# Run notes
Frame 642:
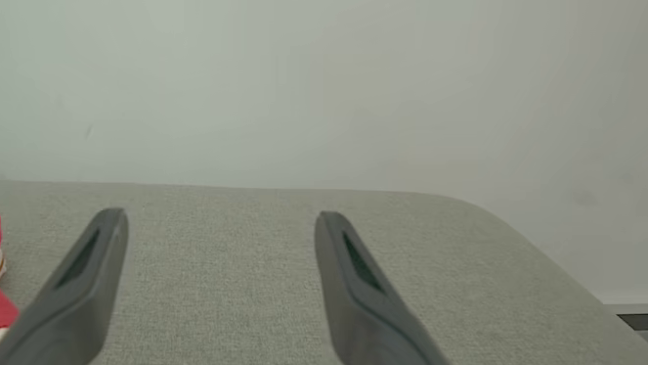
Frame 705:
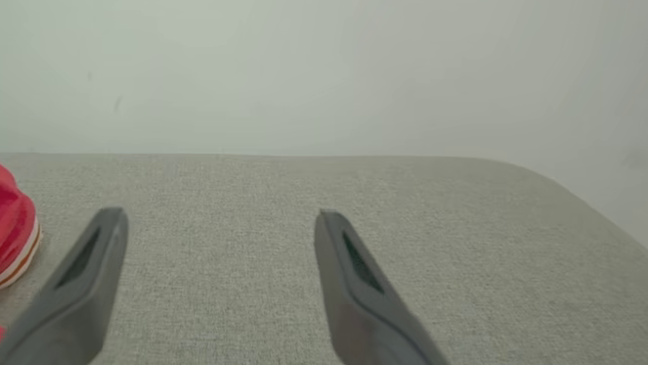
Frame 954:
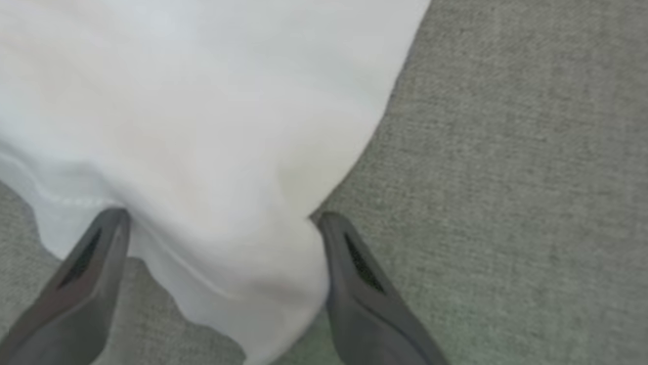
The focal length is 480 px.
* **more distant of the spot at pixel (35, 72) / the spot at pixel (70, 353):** spot at pixel (35, 72)
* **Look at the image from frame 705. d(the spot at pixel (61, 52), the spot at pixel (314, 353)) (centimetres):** 50.4
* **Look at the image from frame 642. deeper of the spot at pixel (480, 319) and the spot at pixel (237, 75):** spot at pixel (237, 75)
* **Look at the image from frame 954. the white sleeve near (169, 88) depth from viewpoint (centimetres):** 10.9
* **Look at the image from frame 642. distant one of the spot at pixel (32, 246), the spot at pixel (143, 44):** spot at pixel (143, 44)
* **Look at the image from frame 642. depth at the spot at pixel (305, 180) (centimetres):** 69.7
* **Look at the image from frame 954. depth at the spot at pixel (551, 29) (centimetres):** 13.1
